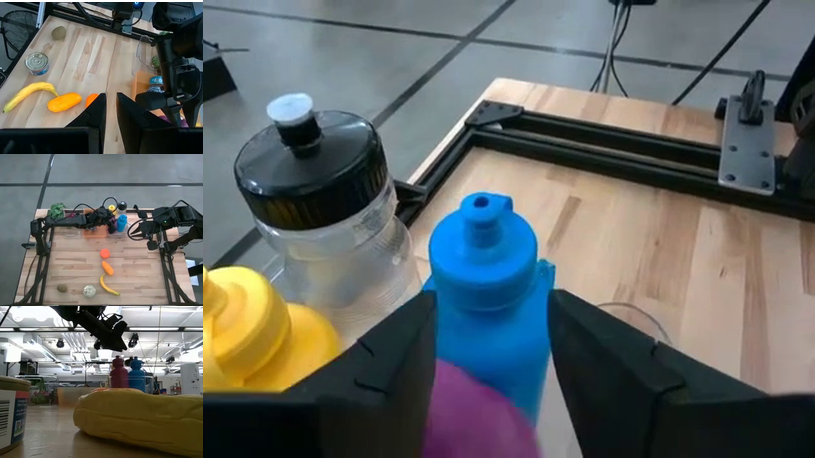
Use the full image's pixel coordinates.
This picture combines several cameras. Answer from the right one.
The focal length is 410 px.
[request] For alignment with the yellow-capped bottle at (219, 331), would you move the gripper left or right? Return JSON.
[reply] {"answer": "left"}
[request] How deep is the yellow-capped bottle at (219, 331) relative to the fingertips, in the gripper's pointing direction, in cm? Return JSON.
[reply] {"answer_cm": 3}
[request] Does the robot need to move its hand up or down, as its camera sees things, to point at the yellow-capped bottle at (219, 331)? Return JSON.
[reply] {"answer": "down"}
